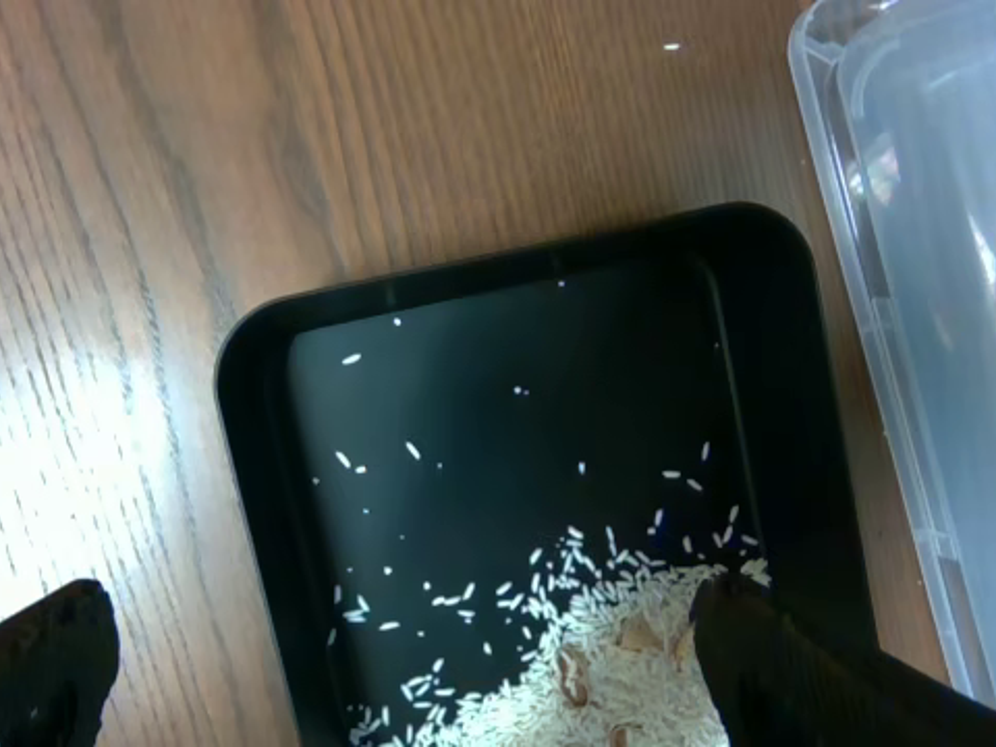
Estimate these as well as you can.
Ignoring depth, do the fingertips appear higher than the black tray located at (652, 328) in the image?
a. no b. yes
a
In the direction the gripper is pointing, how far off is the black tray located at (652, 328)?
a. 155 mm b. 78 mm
a
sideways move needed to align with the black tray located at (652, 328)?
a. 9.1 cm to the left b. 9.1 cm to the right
b
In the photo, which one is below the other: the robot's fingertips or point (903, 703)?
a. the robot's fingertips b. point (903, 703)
b
